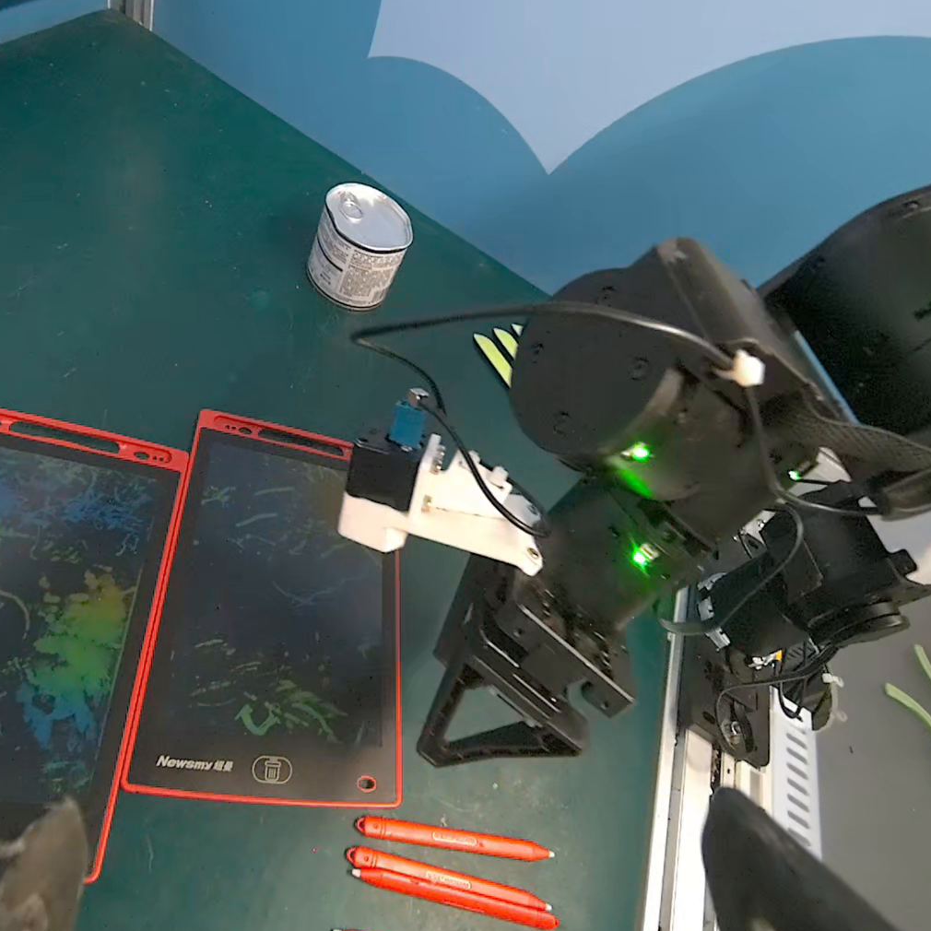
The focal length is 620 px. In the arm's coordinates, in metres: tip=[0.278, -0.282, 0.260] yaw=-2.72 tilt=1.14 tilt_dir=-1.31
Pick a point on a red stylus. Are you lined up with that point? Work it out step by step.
Red stylus: at (365, 858)
Where the gripper would land if it went straight down: (208, 902)
Error right in the picture ≈ 0.074 m
Error up in the picture ≈ 0.018 m
Picture right, in the arm's axes = (cos(yaw), sin(yaw)) = (cos(-2.72), sin(-2.72)) = (-0.912, -0.409)
Picture up, in the arm's axes = (-sin(yaw), cos(yaw)) = (0.409, -0.912)
Move = error right × picture right + error up × picture up = 0.074 × (-0.912, -0.409) + 0.018 × (0.409, -0.912) = (-0.060, -0.047) m
Goal = tip + move = (0.278, -0.282) + (-0.060, -0.047) = (0.218, -0.329) m
Length of the move = √((-0.060)² + (-0.047)²) = 0.076 m
Lined up (within 0.02 m)? 0.076 ≥ 0.02, so no
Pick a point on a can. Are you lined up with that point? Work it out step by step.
Can: at (365, 225)
Where the gripper would land if it went straight down: (208, 902)
Error right in the picture ≈ 0.039 m
Error up in the picture ≈ 0.405 m
Picture right, in the arm's axes = (cos(yaw), sin(yaw)) = (cos(-2.72), sin(-2.72)) = (-0.912, -0.409)
Picture up, in the arm's axes = (-sin(yaw), cos(yaw)) = (0.409, -0.912)
Move = error right × picture right + error up × picture up = 0.039 × (-0.912, -0.409) + 0.405 × (0.409, -0.912) = (0.130, -0.385) m
Goal = tip + move = (0.278, -0.282) + (0.130, -0.385) = (0.408, -0.667) m
Length of the move = √(0.130² + (-0.385)²) = 0.406 m
Lined up (within 0.02 m)? 0.406 ≥ 0.02, so no
